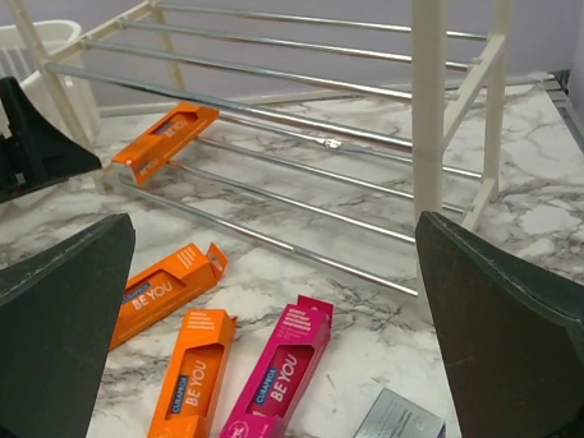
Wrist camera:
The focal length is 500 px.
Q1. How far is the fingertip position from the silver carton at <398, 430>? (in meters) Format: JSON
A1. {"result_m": 0.26}

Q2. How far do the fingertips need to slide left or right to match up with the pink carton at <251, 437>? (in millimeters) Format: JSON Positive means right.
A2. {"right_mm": -23}

